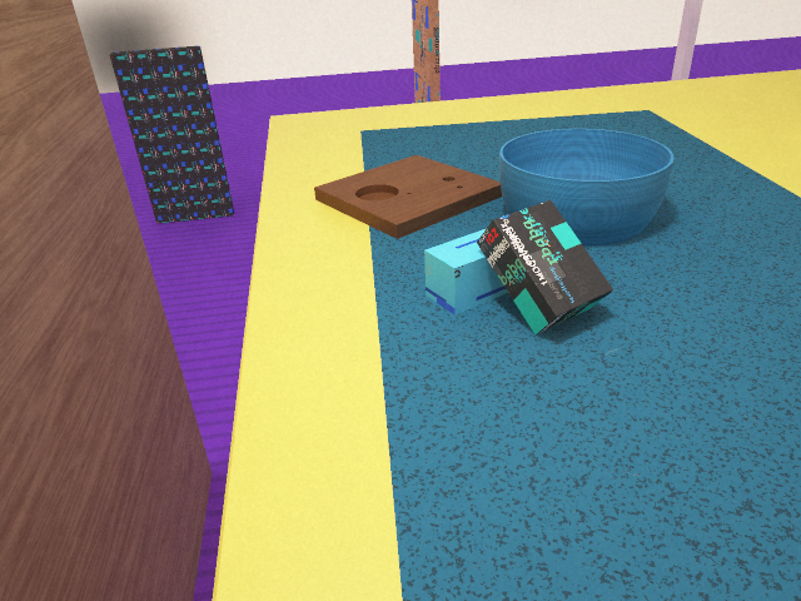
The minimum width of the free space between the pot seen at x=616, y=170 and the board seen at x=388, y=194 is 16 mm.
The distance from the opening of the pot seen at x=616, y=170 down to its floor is 55 mm.
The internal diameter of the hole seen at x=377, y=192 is 41 mm.
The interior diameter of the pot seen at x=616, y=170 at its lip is 133 mm.
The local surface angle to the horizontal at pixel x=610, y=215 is 81°.
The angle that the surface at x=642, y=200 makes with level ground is 85°.
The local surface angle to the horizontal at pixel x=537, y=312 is 90°.
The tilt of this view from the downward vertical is 59°.
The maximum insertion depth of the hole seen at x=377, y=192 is 8 mm.
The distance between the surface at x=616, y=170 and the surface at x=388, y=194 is 212 mm.
